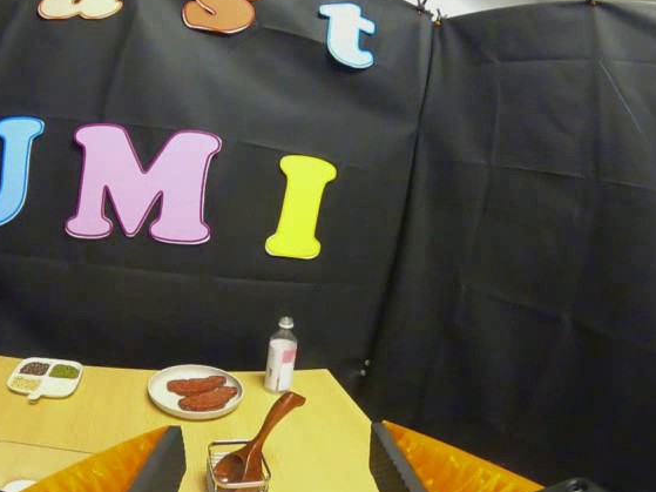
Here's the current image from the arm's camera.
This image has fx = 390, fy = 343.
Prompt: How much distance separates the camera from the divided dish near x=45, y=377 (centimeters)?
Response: ~57.1 cm

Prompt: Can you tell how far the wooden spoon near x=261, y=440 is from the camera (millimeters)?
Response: ~428 mm

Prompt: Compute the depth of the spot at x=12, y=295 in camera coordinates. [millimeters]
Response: ~672 mm

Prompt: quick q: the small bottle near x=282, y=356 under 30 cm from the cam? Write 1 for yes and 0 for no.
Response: 0

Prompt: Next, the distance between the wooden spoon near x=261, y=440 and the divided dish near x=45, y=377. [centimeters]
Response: ~52.1 cm

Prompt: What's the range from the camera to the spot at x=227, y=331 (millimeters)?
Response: ~933 mm

